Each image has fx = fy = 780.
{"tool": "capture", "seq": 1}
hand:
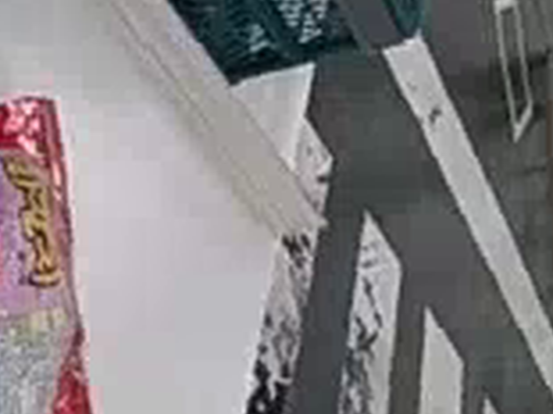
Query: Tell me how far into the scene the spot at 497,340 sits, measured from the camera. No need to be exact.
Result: 15 ft
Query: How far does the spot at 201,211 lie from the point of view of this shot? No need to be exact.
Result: 2 ft
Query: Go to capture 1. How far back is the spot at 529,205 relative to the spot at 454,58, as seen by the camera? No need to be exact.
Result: 5 ft
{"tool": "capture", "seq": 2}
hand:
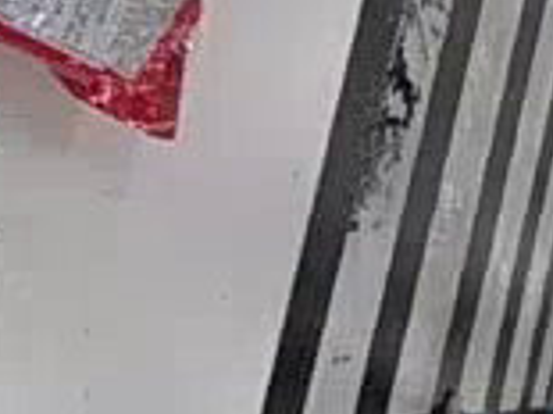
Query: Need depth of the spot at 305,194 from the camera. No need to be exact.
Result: 2 ft
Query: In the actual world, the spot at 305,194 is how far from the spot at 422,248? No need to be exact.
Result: 8 ft
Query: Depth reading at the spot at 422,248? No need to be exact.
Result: 10 ft
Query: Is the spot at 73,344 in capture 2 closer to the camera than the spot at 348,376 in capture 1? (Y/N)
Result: Y
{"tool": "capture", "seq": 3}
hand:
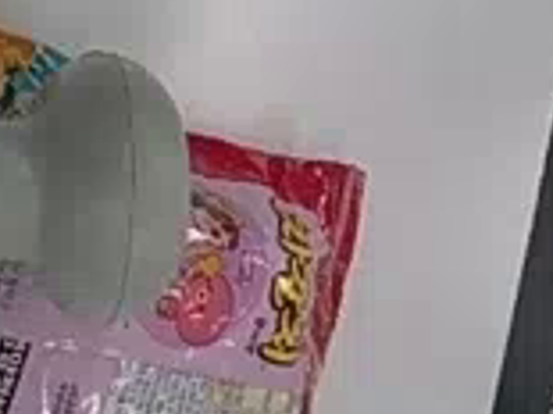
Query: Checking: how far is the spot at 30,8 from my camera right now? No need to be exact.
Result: 1 ft
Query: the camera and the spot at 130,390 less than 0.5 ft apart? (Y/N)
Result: N
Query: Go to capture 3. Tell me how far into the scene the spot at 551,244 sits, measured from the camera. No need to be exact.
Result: 7 ft
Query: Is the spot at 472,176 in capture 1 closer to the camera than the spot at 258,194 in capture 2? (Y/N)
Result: N
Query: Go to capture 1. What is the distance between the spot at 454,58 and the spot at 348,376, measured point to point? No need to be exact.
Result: 8 ft
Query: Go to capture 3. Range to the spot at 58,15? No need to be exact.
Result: 1 ft
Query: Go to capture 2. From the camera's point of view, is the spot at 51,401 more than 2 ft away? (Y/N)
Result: N
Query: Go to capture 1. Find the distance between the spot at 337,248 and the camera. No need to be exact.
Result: 9 ft
